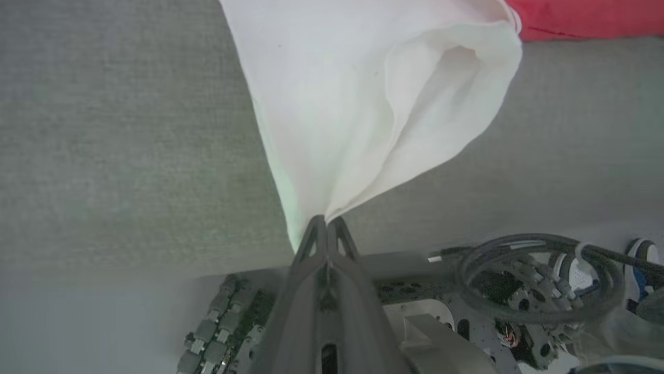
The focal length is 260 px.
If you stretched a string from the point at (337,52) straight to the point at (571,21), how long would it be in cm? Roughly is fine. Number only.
16
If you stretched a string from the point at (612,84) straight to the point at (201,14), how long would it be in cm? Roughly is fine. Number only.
27
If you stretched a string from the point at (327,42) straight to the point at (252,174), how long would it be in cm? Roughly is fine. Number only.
8
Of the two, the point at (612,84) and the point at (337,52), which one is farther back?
point at (612,84)
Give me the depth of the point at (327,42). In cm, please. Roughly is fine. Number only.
14
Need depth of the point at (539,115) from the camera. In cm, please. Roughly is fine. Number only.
17
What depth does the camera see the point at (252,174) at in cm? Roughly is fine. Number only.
14
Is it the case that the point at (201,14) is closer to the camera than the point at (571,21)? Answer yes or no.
Yes
